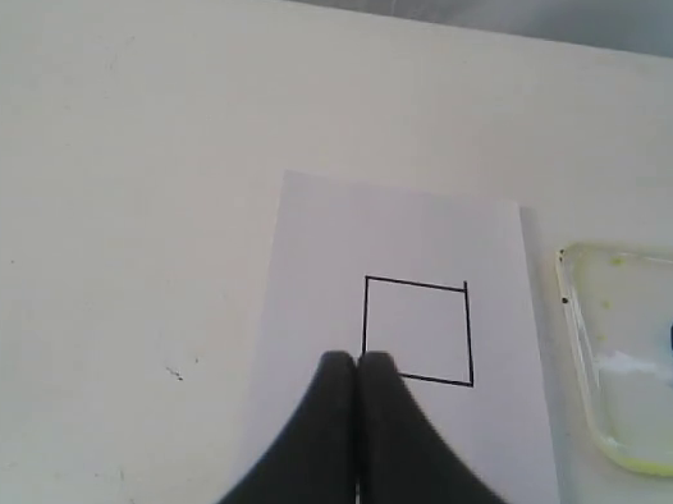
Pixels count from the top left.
distance from camera to point 63,172? Use a full sentence. Answer: In this image, the depth of point 63,172 is roughly 51.4 centimetres.
Find out if the translucent tray is farther than 80 centimetres from the camera
Yes or no? Answer: no
Do you have the drawn square in sight? Yes or no? Answer: yes
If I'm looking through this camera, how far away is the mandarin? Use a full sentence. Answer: I don't see a mandarin.
